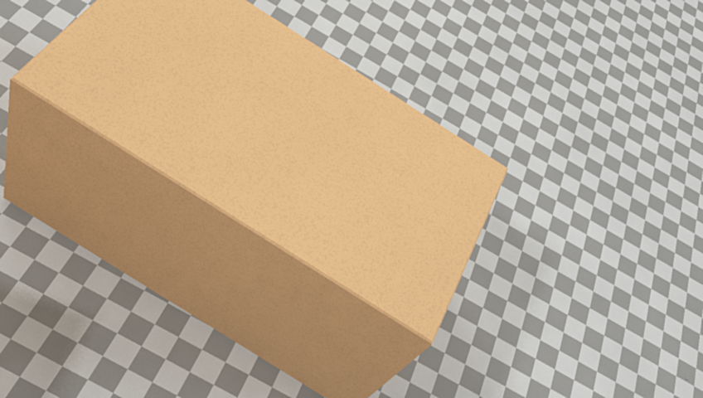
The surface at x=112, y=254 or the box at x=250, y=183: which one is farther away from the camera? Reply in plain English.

Of the surface at x=112, y=254 and the box at x=250, y=183, the more remote from the camera is the surface at x=112, y=254.

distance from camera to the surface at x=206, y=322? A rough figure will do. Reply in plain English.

The depth of the surface at x=206, y=322 is 39 cm.

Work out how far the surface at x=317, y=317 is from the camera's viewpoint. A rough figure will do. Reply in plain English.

The photo places the surface at x=317, y=317 at a depth of 34 cm.

